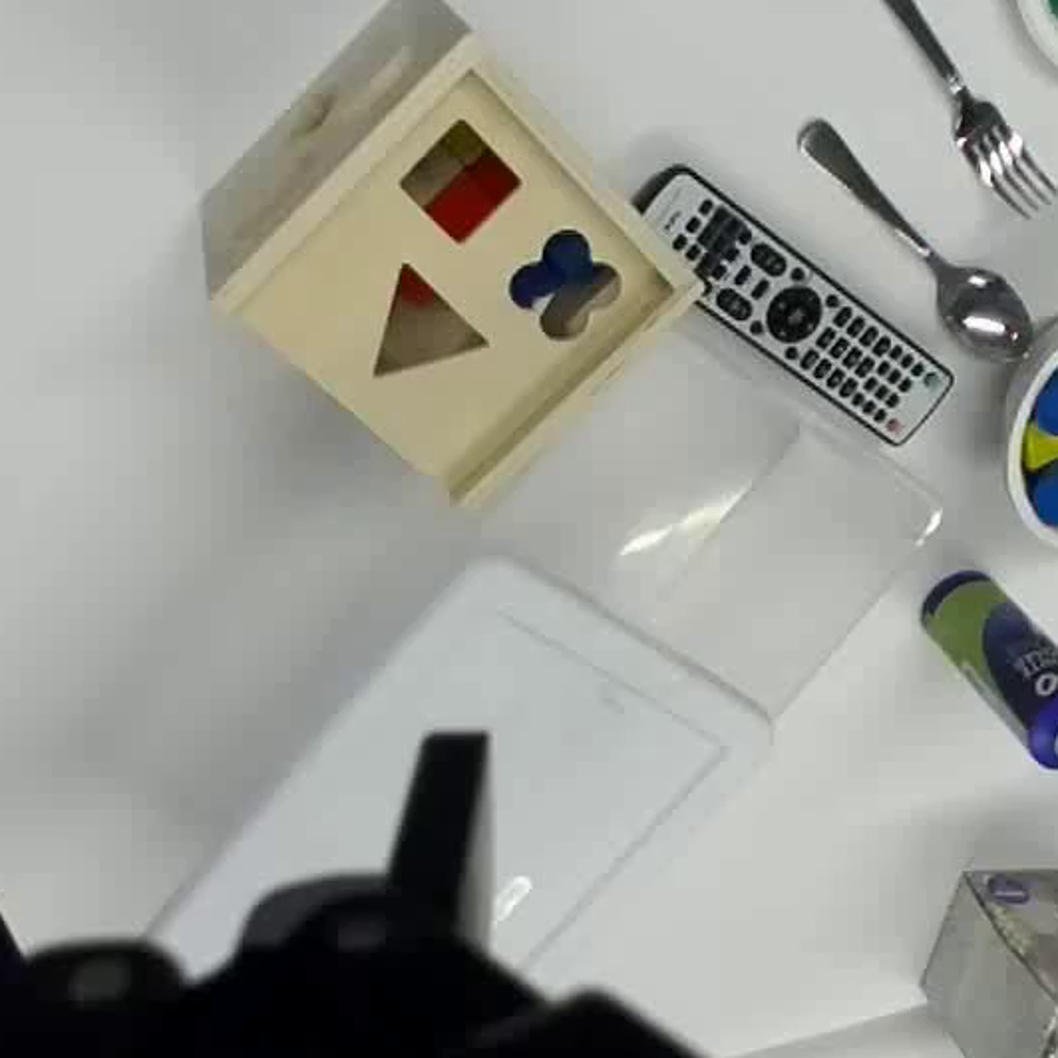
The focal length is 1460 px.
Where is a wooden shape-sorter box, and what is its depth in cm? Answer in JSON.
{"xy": [428, 257], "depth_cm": 56.7}
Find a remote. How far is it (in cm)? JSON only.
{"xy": [774, 297], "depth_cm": 72.5}
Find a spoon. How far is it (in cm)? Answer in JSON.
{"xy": [985, 317], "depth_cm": 77.2}
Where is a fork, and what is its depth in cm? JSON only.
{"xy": [1003, 164], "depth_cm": 73.6}
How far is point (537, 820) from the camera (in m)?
0.737
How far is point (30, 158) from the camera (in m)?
0.634
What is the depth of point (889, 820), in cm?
96.1
